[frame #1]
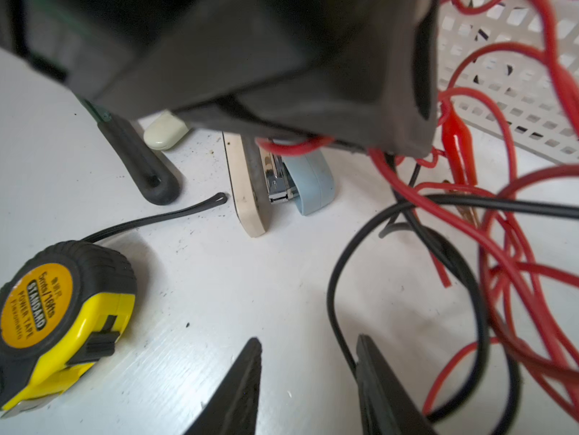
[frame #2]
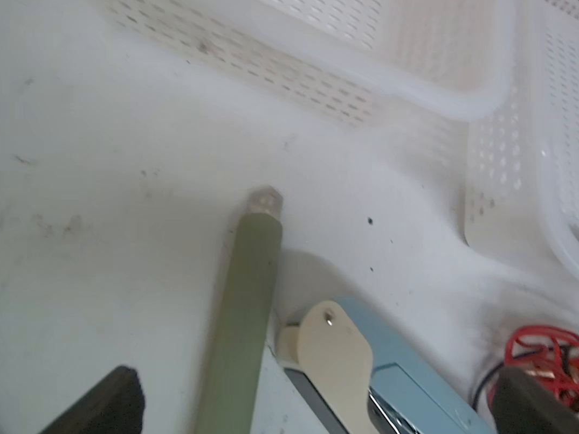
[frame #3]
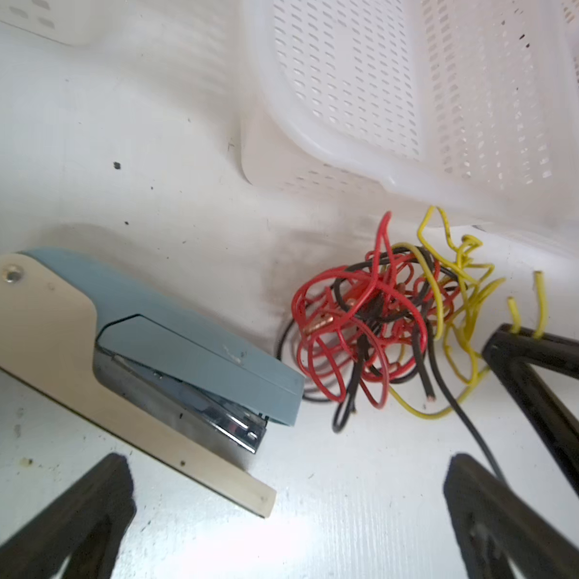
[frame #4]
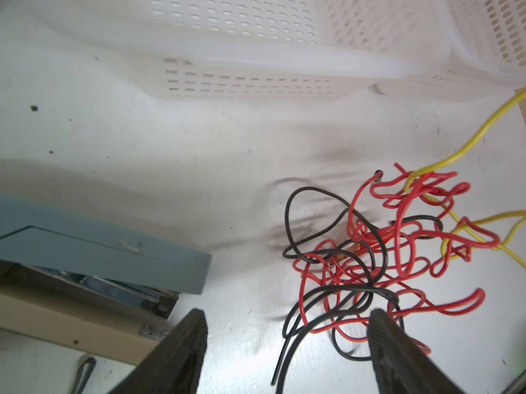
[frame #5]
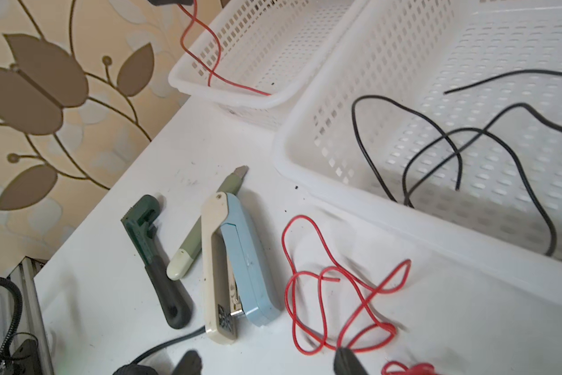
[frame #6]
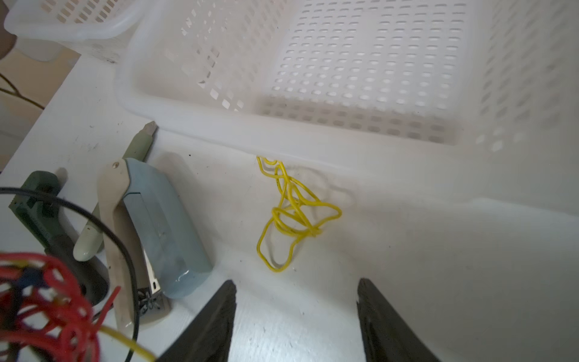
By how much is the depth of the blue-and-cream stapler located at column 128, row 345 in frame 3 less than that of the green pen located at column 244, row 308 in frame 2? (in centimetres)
5.6
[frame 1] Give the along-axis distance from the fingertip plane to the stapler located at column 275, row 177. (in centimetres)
9.7
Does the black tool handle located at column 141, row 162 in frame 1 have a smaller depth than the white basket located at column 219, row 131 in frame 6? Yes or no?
no
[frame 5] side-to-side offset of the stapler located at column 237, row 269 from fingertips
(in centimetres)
left 2.6
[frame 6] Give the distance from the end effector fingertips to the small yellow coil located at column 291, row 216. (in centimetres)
8.7
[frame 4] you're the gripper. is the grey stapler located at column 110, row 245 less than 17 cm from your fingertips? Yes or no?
yes
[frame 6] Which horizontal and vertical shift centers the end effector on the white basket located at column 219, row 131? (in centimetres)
left 3.4 / up 6.2
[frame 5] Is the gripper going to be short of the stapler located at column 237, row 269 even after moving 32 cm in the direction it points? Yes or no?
no
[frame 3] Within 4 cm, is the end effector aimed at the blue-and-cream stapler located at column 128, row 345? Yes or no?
no
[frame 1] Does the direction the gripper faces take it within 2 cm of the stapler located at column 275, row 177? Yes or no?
no
